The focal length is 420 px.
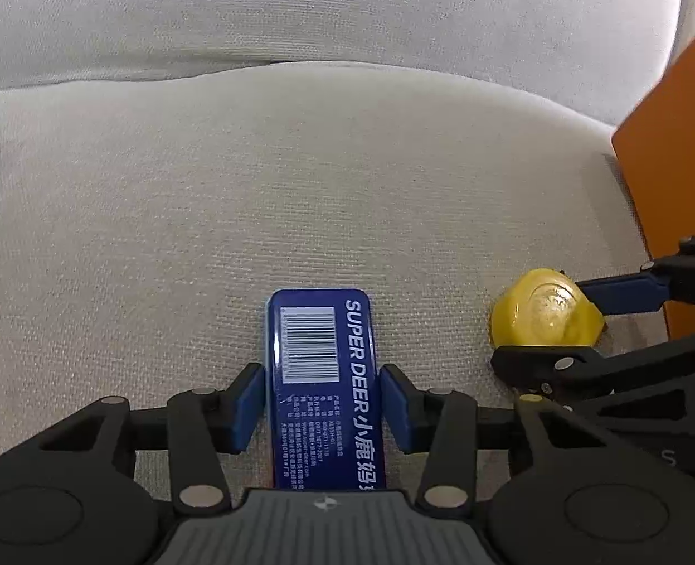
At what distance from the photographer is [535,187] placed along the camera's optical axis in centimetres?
20.8

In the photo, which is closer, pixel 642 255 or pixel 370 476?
pixel 370 476

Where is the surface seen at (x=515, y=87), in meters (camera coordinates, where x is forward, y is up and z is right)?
(0.286, 0.154, 0.135)

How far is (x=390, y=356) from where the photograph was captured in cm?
15.2

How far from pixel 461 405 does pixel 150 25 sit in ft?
0.914

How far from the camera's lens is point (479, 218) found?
0.623 feet

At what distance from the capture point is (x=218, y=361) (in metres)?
0.142

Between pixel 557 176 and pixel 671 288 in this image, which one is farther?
pixel 557 176

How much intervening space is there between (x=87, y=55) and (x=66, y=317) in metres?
0.199

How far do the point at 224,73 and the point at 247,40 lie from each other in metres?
0.040

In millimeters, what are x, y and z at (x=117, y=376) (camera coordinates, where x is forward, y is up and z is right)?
(133, -35, -84)

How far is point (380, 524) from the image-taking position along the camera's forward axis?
5.5 cm

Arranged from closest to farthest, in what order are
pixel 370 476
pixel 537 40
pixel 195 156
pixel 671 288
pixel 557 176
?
pixel 370 476
pixel 671 288
pixel 195 156
pixel 557 176
pixel 537 40

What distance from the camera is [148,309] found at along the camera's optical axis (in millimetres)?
146

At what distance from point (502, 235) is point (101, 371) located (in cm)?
18.3

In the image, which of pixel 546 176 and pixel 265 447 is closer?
pixel 265 447

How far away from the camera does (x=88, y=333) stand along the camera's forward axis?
0.137m

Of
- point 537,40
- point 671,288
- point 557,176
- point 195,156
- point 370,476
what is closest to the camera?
point 370,476

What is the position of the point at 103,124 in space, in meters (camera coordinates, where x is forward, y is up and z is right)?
(0.186, 0.087, -0.132)

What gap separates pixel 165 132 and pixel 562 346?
20.6cm

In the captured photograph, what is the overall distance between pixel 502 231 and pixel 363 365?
0.343 feet

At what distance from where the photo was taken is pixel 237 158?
185 mm

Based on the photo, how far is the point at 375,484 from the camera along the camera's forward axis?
11.3 cm
